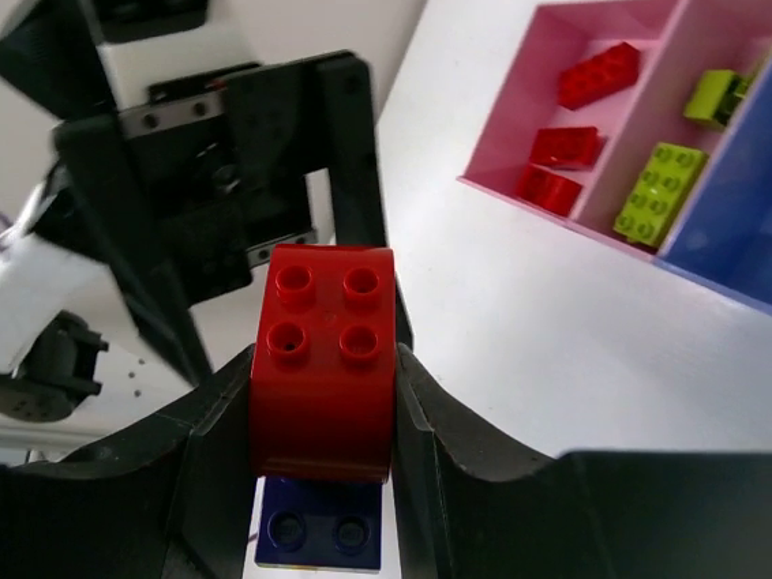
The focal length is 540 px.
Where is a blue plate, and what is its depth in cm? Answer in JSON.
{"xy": [314, 536], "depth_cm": 13.0}
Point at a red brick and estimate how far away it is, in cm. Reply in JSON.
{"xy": [322, 357], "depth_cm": 11.8}
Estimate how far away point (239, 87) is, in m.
0.210
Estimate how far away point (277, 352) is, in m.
0.115
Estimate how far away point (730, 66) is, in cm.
36.4
